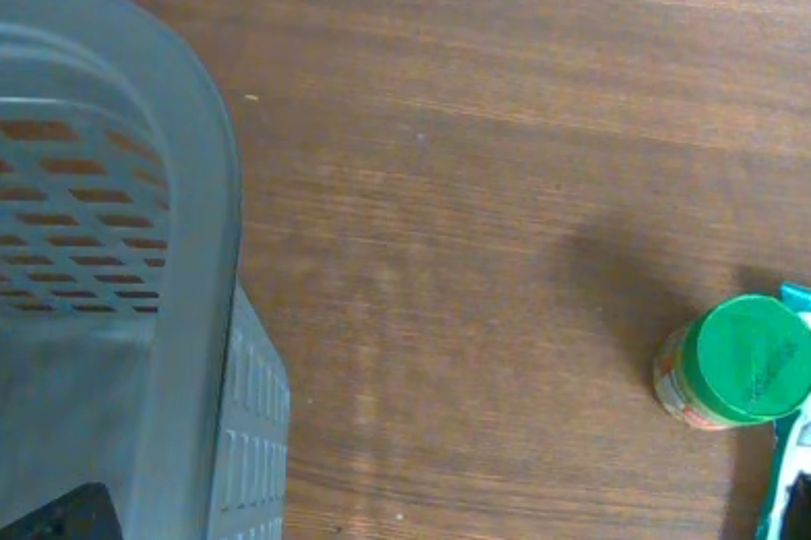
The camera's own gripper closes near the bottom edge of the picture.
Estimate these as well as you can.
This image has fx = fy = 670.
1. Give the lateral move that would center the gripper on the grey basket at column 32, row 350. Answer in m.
0.263 to the left
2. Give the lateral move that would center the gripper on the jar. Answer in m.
0.151 to the right
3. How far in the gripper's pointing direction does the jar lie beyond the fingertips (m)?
0.229
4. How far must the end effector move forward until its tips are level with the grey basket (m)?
0.281
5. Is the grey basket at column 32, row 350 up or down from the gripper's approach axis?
down
